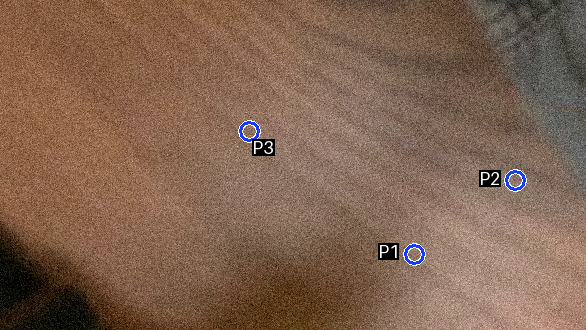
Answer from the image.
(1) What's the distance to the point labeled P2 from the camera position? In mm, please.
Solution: about 227 mm
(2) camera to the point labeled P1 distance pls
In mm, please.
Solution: about 255 mm
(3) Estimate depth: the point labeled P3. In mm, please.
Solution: about 267 mm
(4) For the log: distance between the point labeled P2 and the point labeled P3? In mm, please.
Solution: about 95 mm
